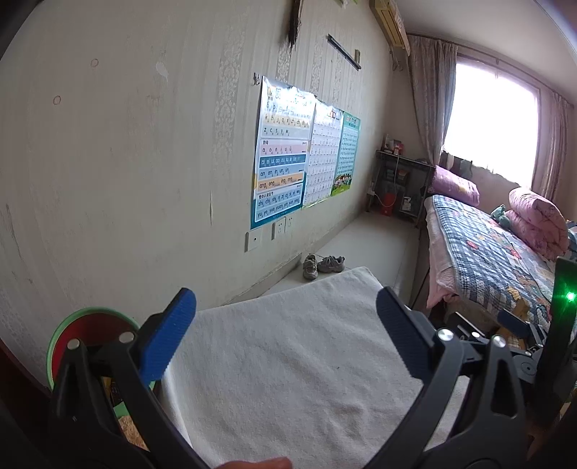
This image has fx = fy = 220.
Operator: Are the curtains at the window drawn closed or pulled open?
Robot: The curtains are pulled open to the sides.
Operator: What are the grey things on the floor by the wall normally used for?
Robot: Wearing on the feet
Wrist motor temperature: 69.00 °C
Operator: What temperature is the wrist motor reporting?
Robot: The wrist motor is reporting 69.00 °C.
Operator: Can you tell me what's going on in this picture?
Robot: Black robot arms reach over a white-covered surface in a room with wall charts, a shelf, a bed and a bright window.
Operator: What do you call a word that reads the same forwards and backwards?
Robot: A palindrome
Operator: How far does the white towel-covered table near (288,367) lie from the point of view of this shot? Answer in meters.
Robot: ~0.32 m
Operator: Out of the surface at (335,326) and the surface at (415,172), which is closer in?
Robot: the surface at (335,326)
